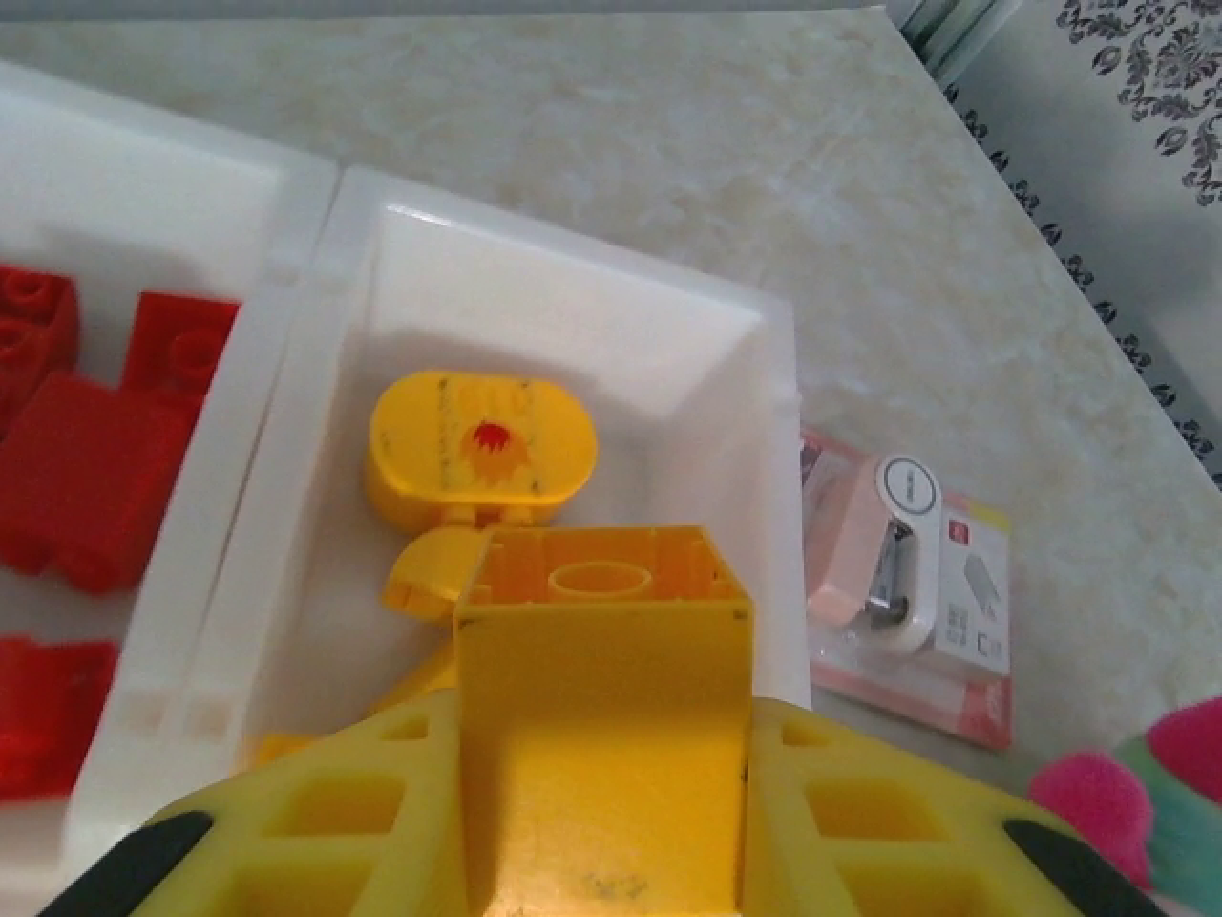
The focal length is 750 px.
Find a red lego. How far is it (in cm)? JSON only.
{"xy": [90, 453], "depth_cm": 17.2}
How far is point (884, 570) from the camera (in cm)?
24.8
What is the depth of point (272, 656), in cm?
14.0
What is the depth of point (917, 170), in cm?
39.0
